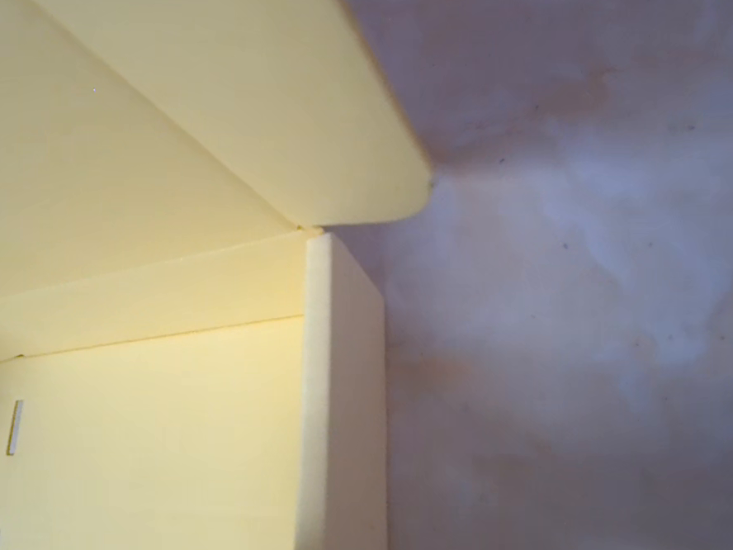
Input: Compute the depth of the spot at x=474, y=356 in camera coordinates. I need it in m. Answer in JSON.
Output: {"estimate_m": 0.142}
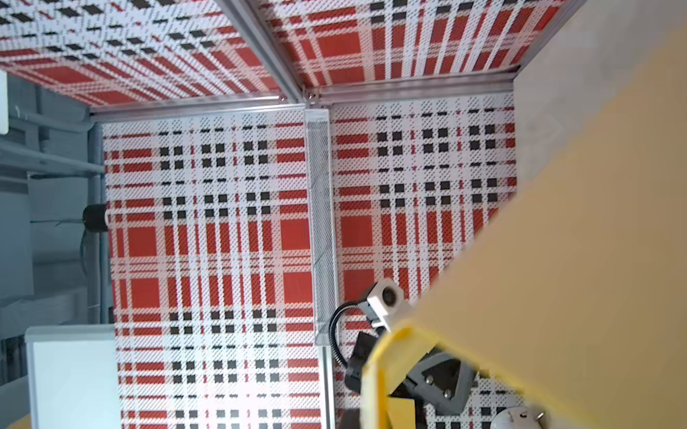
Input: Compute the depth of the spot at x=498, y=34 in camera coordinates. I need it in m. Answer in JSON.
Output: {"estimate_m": 0.616}
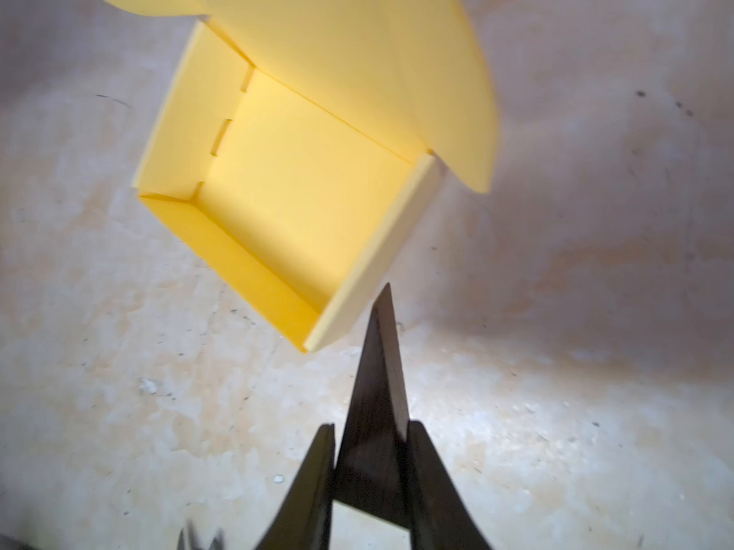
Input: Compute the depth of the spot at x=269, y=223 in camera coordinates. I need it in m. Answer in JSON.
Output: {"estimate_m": 0.201}
